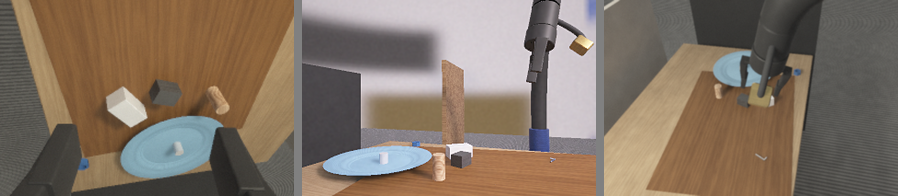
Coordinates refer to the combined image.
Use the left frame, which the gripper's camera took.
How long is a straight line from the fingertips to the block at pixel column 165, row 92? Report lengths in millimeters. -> 255 mm
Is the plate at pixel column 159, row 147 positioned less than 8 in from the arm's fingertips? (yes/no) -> no
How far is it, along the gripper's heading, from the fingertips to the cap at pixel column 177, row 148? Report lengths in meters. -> 0.280 m
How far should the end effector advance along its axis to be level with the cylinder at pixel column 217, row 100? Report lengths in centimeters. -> 24.6 cm
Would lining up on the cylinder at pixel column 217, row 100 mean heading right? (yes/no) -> yes
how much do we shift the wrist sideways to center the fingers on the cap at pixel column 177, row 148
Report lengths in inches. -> 2.7 in right
